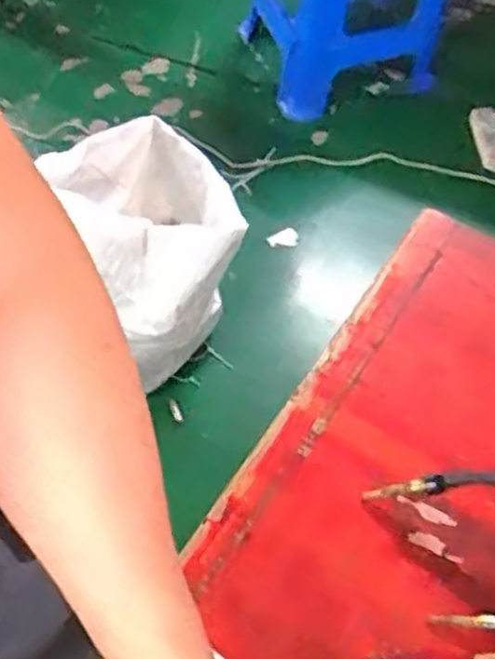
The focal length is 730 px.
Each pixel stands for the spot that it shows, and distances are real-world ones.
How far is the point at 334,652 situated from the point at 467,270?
375 millimetres

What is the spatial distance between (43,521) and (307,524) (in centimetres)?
28.3

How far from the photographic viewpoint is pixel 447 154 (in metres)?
1.90

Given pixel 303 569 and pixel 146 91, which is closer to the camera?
pixel 303 569

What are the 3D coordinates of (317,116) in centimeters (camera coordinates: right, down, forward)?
(16.9, -53.0, 200.3)

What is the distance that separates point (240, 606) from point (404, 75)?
5.530ft

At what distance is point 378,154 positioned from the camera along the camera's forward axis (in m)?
1.88

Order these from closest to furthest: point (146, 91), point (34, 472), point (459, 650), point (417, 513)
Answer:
point (34, 472)
point (459, 650)
point (417, 513)
point (146, 91)

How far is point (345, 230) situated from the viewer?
1699mm

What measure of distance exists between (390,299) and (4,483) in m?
0.45

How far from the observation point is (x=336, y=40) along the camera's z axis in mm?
1925

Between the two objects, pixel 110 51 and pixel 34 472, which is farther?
pixel 110 51

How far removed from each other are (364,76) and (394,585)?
164.5 centimetres

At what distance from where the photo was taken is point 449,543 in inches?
22.80

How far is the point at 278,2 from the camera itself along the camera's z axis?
1.97m

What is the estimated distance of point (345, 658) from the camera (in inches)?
20.42

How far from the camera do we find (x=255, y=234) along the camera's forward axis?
1773 mm

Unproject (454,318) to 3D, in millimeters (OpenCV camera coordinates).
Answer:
(183, -5, 689)

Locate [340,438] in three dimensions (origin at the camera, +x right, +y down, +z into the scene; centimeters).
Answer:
(7.8, 9.5, 62.5)

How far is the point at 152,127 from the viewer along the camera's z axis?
5.014ft

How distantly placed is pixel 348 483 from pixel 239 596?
0.13 m

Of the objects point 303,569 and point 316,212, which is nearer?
point 303,569

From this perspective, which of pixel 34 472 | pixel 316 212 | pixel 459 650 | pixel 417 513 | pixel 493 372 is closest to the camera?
pixel 34 472
